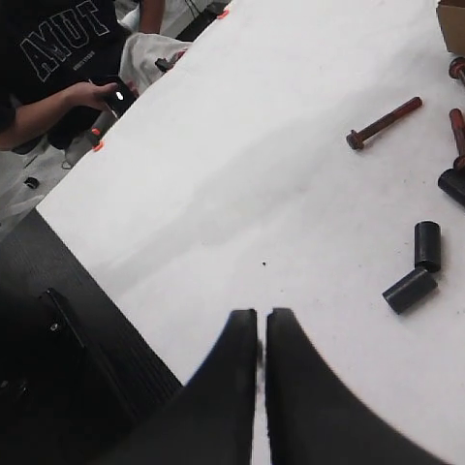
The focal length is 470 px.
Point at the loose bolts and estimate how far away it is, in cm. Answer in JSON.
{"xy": [386, 122], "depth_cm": 43.2}
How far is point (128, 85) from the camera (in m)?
1.08
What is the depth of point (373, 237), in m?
0.37
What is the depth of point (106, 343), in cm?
46.1
